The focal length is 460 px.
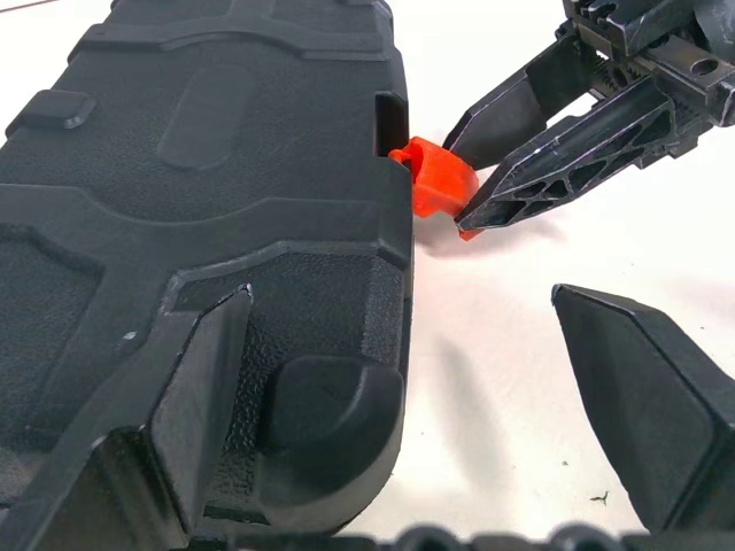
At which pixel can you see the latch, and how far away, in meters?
(434, 177), 0.164 meters

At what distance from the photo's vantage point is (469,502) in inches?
5.47

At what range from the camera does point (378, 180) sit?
5.25 inches

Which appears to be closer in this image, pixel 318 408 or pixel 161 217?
pixel 318 408

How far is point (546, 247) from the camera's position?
20.3cm

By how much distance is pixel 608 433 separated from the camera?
8.4 centimetres

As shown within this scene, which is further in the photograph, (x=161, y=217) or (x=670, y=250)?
(x=670, y=250)

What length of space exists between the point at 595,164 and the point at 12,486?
0.18 metres

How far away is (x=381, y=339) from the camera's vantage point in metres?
0.10

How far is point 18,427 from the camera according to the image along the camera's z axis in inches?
3.46

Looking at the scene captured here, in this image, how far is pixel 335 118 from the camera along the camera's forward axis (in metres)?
0.15

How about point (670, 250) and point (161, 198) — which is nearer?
point (161, 198)

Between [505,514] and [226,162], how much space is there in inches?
5.40

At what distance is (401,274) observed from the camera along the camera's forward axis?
4.69 inches

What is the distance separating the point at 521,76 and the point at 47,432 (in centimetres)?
18.9

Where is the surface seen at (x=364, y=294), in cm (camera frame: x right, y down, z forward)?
(-0.1, 0.4, 10.9)

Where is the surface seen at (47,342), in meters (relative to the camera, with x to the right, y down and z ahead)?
(-0.071, 0.014, 0.099)

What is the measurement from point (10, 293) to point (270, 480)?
0.257 feet
